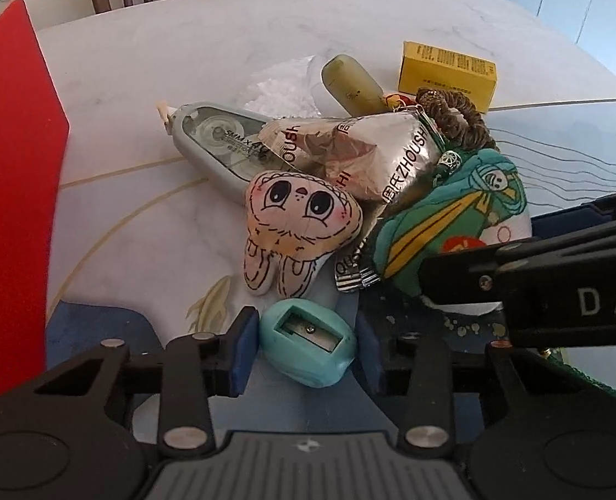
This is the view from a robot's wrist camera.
> what is distance of pixel (48, 32) to the camera
Answer in a sentence.
It's about 14.3 inches away.
> Need the closer of pixel (109, 7) and pixel (75, 311) to the camera. Tell me briefly.
Pixel (75, 311), it seems.
> Need depth of pixel (148, 251) from the camera. Tell me briefly.
Around 7.7 inches.
> 5 inches: is pixel (471, 360) farther than that from the camera? (Y/N)
N.
> how far away is pixel (237, 154) from the camera in this shot
Tell me briefly.
Depth: 8.3 inches.
